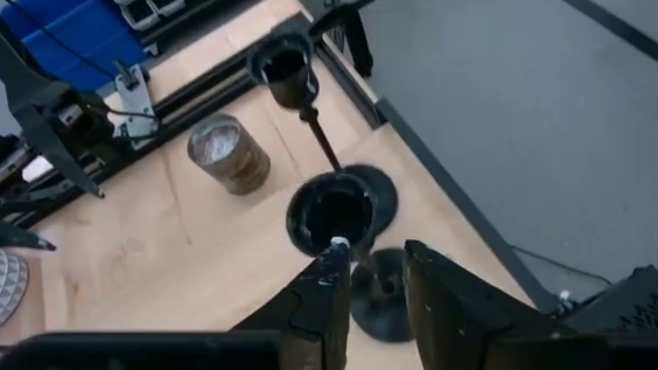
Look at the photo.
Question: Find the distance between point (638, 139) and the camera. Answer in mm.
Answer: Point (638, 139) sits about 1251 mm away.

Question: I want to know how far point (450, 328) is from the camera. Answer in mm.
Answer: Approximately 70 mm.

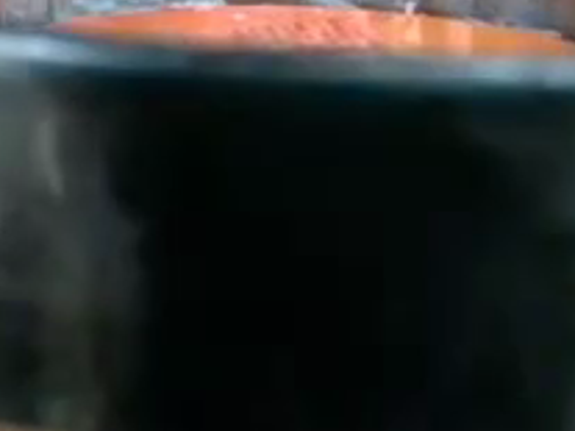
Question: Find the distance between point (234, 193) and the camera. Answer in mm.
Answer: Point (234, 193) sits about 51 mm away.

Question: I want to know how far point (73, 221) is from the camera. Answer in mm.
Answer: Approximately 51 mm.

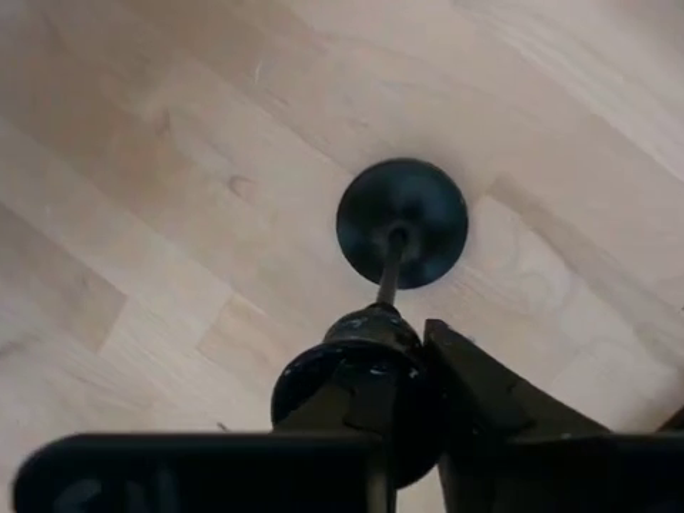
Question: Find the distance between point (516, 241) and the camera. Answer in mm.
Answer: Point (516, 241) sits about 235 mm away.

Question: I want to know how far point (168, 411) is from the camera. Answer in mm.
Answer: Approximately 289 mm.

